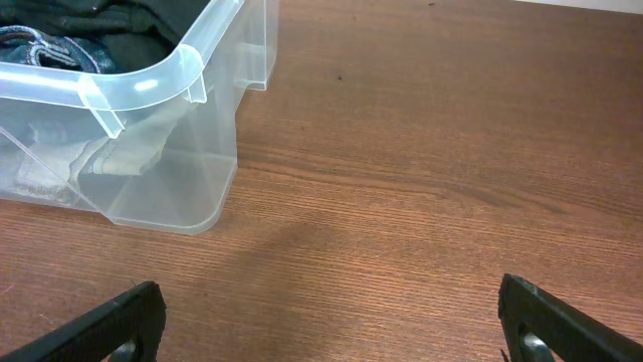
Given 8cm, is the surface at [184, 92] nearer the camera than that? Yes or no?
No
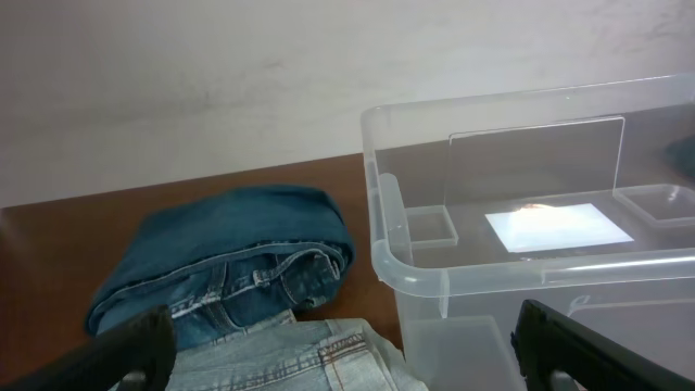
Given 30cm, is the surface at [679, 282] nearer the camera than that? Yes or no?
Yes
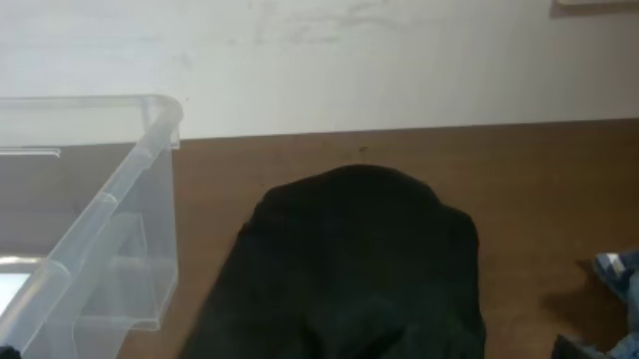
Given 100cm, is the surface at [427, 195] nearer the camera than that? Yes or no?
Yes
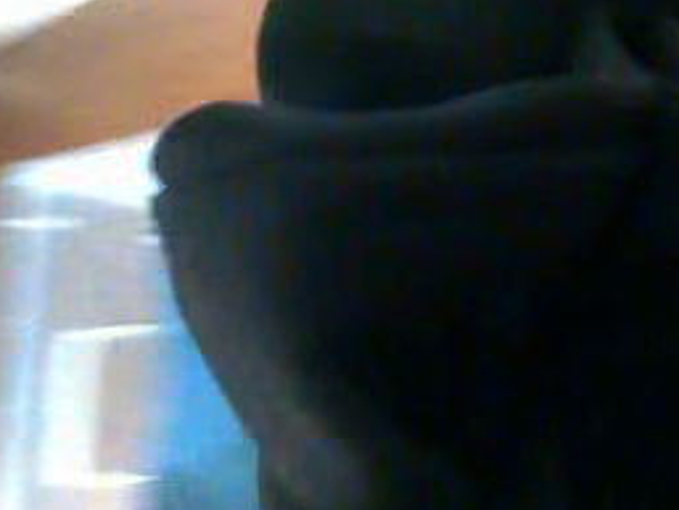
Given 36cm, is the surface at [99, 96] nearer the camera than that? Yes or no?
No
